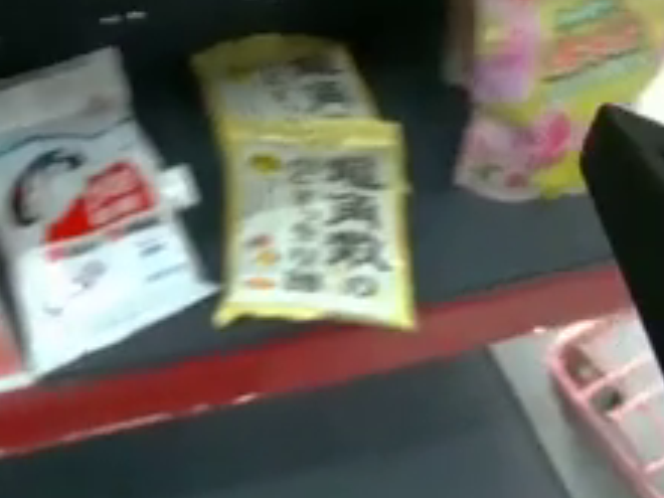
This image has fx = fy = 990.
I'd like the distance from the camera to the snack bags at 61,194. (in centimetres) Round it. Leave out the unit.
67
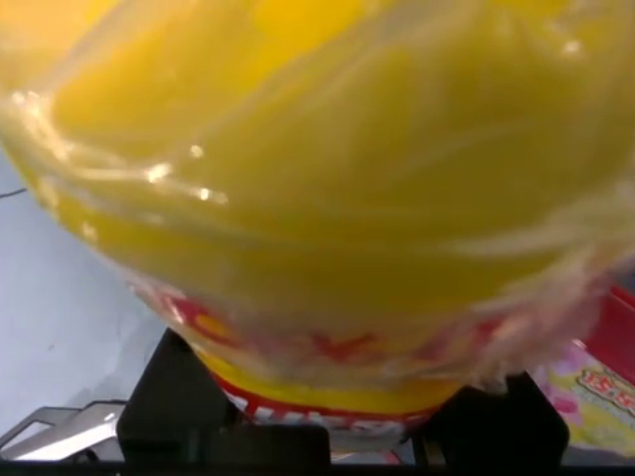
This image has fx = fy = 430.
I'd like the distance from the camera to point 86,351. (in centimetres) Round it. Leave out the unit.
113
